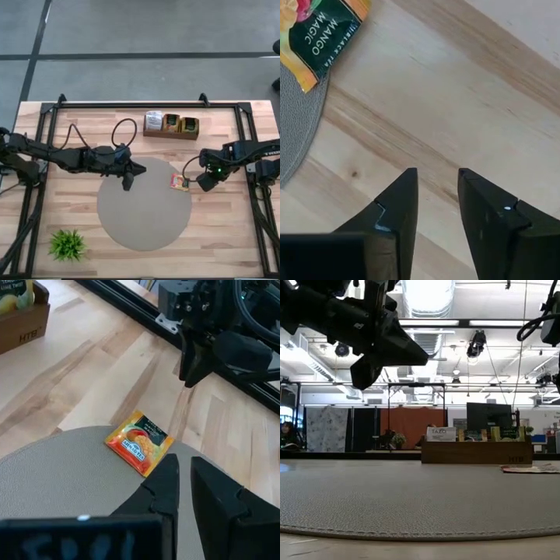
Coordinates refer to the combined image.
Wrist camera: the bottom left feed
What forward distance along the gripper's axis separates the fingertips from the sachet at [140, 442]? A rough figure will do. About 19 centimetres.
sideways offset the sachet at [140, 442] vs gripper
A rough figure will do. Left by 4 centimetres.
